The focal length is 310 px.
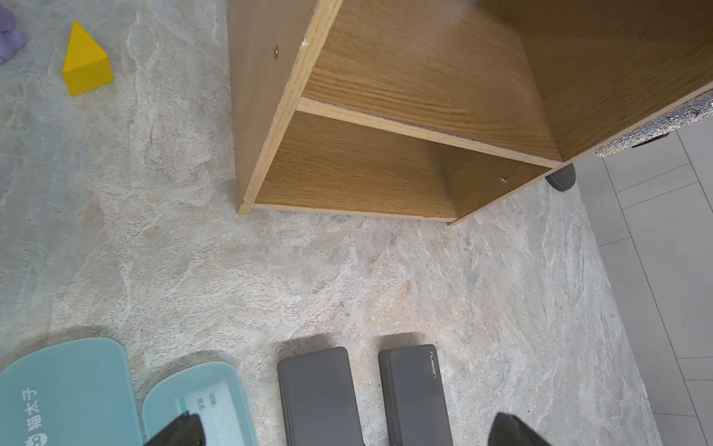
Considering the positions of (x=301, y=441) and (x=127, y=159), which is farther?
(x=127, y=159)

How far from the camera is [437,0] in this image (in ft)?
1.020

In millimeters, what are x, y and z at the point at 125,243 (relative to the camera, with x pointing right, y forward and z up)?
(-203, 269, -17)

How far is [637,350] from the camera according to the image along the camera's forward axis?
626 millimetres

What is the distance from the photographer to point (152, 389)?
0.753ft

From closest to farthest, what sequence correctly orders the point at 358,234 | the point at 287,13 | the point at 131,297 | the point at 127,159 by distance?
the point at 287,13 < the point at 131,297 < the point at 127,159 < the point at 358,234

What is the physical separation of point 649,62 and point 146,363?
1.583ft

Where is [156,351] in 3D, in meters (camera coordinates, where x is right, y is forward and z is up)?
(-0.168, 0.252, -0.102)

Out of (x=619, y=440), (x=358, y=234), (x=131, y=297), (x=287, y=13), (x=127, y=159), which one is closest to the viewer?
(x=287, y=13)

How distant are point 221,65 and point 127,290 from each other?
0.850 ft

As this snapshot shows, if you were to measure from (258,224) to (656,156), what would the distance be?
76.6cm

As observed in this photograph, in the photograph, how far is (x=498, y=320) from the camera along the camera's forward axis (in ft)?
1.509

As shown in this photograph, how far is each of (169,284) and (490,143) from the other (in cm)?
30.8

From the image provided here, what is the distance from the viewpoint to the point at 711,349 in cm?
54.8

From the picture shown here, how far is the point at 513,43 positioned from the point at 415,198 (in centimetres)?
19.3

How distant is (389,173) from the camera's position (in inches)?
16.44

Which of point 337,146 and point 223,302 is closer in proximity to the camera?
point 223,302

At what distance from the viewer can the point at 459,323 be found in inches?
16.61

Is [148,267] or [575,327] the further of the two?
[575,327]

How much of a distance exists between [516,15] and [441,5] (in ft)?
0.425

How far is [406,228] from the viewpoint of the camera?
0.432 meters

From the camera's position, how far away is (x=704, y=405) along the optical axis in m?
0.548

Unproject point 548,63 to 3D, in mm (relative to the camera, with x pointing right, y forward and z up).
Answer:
(205, 352, 158)
